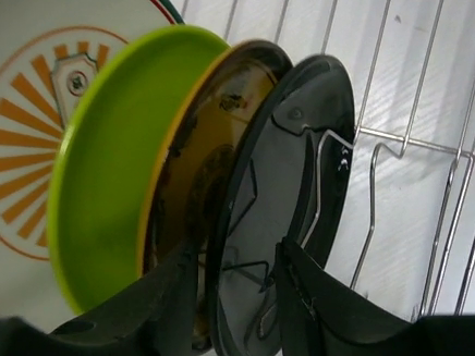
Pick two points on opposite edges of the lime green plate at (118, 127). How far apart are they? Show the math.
True size ≈ 11.2 cm
Edge pixels: (67, 298), (170, 26)
Apparent size = √((170 − 67)² + (298 − 26)²) = 291 px
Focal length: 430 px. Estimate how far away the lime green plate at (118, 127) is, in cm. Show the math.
Depth = focal length × true size ÷ apparent size = 430 × 11.2 ÷ 291 = 16.5 cm
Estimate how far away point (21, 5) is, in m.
0.149
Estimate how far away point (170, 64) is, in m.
0.181
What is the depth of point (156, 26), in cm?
20.8
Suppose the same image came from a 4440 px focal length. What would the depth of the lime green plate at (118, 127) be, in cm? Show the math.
Depth = focal length × true size ÷ apparent size = 4440 × 11.2 ÷ 291 = 170.9 cm
